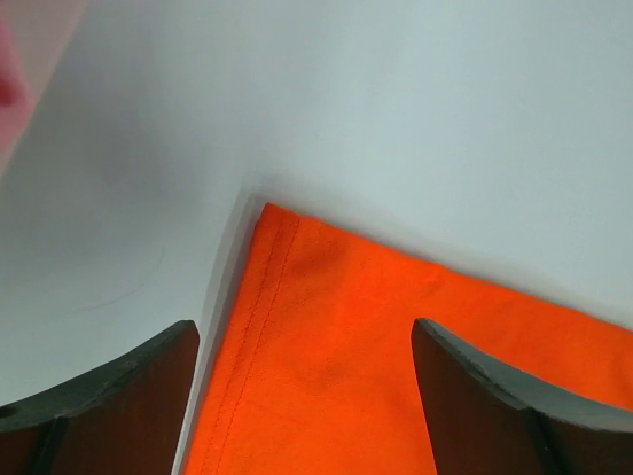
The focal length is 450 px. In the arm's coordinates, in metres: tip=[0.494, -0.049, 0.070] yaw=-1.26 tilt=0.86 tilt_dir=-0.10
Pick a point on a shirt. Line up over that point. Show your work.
Shirt: pixel (315, 400)
Spot straight below the gripper: (252, 303)
Gap right in the picture ~ 0.030 m
Gap up in the picture ~ -0.051 m
Picture right, in the arm's axes = (cos(yaw), sin(yaw)) = (cos(-1.26), sin(-1.26)) = (0.306, -0.952)
Picture up, in the arm's axes = (-sin(yaw), cos(yaw)) = (0.952, 0.306)
Move = gap right * picture right + gap up * picture up = 0.030 * (0.306, -0.952) + (-0.051) * (0.952, 0.306) = (-0.039, -0.044) m
Goal = tip + move = (0.494, -0.049) + (-0.039, -0.044) = (0.455, -0.093) m
Length of the move = sqrt((-0.039)**2 + (-0.044)**2) = 0.059 m
Lined up before the move (within 0.02 m)? 0.059 >= 0.02, so no
